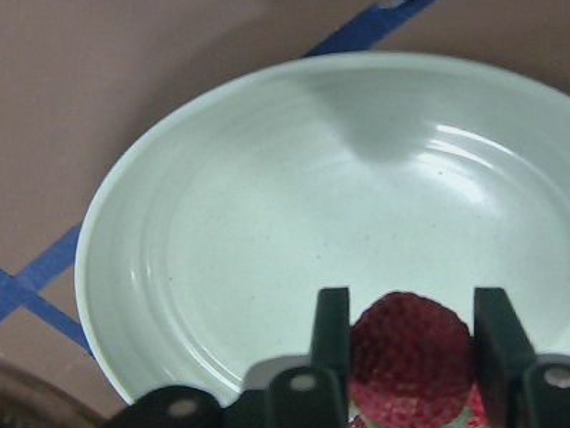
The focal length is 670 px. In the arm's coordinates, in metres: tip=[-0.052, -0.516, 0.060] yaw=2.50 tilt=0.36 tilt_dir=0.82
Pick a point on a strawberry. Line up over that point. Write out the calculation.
Strawberry: pixel (410, 377)
Where the gripper would land: (414, 323)
Error right in the picture ≈ -0.001 m
Error up in the picture ≈ 0.006 m, after correcting for the viewing angle (in raw pixels, the point is below the landing spot)
Picture right, in the arm's axes = (cos(yaw), sin(yaw)) = (cos(2.50), sin(2.50)) = (-0.801, 0.598)
Picture up, in the arm's axes = (-sin(yaw), cos(yaw)) = (-0.598, -0.801)
Move = error right · picture right + error up · picture up = -0.001 · (-0.801, 0.598) + 0.006 · (-0.598, -0.801) = (-0.003, -0.005) m
Target = tip + move = (-0.052, -0.516) + (-0.003, -0.005) = (-0.055, -0.521) m
Distance to move = √((-0.003)² + (-0.005)²) = 0.006 m
Lined up already (within 0.02 m)? 0.006 < 0.02, so yes
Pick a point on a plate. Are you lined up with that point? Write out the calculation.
Plate: pixel (375, 173)
Where the gripper would land: (414, 323)
Error right in the picture ≈ -0.011 m
Error up in the picture ≈ 0.005 m
Picture right, in the arm's axes = (cos(yaw), sin(yaw)) = (cos(2.50), sin(2.50)) = (-0.801, 0.598)
Picture up, in the arm's axes = (-sin(yaw), cos(yaw)) = (-0.598, -0.801)
Move = error right · picture right + error up · picture up = -0.011 · (-0.801, 0.598) + 0.005 · (-0.598, -0.801) = (0.006, -0.011) m
Target = tip + move = (-0.052, -0.516) + (0.006, -0.011) = (-0.046, -0.527) m
Distance to move = √(0.006² + (-0.011)²) = 0.013 m
Lined up (within 0.02 m)? 0.013 < 0.02, so yes
